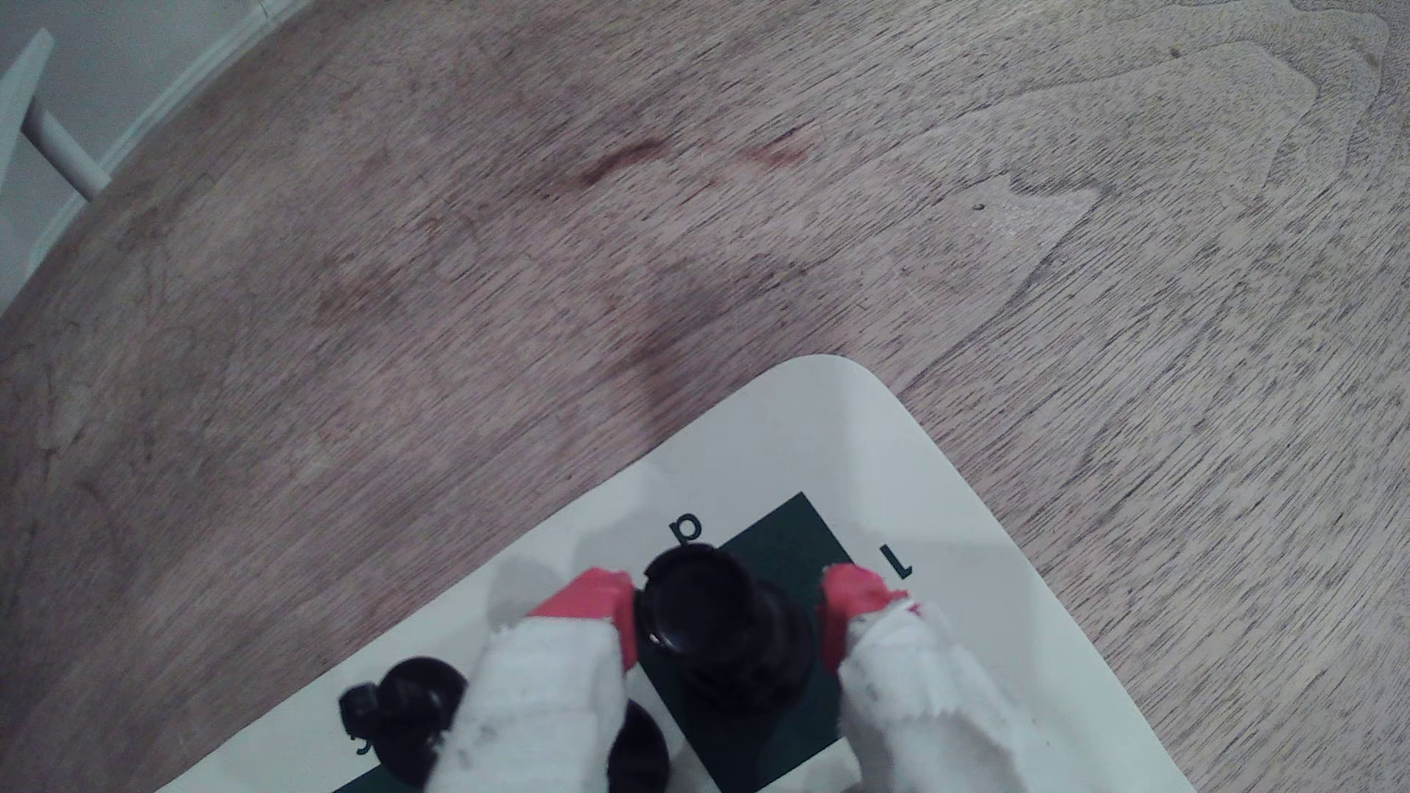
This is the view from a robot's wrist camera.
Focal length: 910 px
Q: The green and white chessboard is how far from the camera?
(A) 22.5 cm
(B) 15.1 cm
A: (B)
